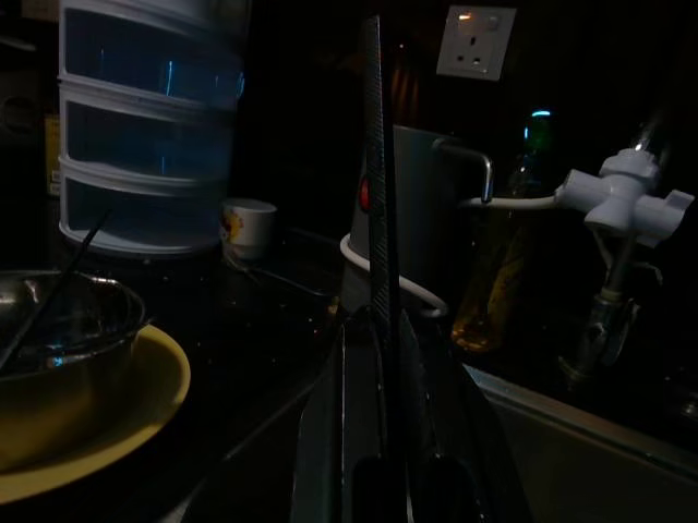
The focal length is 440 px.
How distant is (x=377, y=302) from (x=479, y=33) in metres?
0.541

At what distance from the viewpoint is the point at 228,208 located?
0.651m

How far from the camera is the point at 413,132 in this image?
0.485 m

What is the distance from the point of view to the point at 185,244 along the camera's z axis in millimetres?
631

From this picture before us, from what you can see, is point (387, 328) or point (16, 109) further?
point (16, 109)

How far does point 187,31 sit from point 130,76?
0.092 metres

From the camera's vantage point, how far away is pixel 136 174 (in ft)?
1.891

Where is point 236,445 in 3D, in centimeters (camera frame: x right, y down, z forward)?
(-8.6, 14.7, 33.3)

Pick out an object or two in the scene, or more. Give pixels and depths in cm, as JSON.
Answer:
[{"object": "utensil", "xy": [50, 300], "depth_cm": 31.6}]

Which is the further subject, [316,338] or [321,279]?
[321,279]

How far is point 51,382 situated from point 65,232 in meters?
0.451

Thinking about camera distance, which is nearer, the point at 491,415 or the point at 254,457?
the point at 491,415

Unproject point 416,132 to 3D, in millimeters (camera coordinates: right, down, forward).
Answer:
(71, -128, 483)

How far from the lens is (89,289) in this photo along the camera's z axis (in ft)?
1.100

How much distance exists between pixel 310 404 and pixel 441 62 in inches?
22.54

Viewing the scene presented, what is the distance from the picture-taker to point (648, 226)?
0.334 meters

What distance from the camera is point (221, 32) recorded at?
58.9cm

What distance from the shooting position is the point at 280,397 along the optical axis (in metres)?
0.395
